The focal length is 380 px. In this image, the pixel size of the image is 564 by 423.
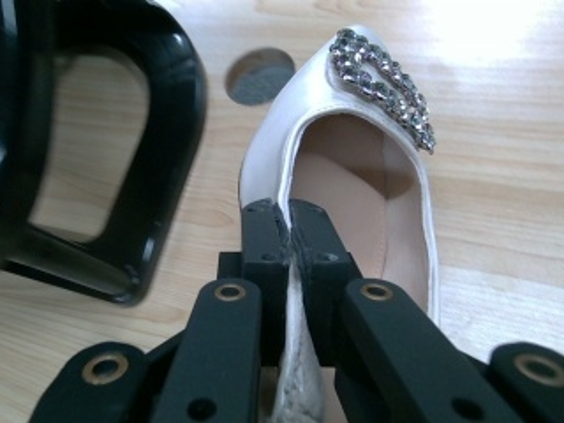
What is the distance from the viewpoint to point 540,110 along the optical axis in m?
0.211

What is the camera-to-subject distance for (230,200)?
22.7 cm

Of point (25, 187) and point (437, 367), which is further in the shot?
point (25, 187)

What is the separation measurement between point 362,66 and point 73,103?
0.245m

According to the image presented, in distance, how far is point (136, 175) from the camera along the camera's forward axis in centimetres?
23.3

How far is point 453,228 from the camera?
0.644 feet

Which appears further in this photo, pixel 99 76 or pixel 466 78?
pixel 99 76

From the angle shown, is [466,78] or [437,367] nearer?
[437,367]

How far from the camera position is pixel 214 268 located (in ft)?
0.696

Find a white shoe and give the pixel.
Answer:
(356,166)

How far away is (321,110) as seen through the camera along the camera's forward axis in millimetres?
133

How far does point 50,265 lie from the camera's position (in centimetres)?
15.4

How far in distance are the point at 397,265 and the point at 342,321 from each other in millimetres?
107

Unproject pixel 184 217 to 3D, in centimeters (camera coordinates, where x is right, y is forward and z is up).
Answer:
(-6.0, 22.9, -0.4)

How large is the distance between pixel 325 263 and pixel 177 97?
0.207m

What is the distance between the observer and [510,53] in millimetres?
228

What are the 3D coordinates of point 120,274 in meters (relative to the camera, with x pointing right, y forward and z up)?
(-0.085, 0.194, -0.033)
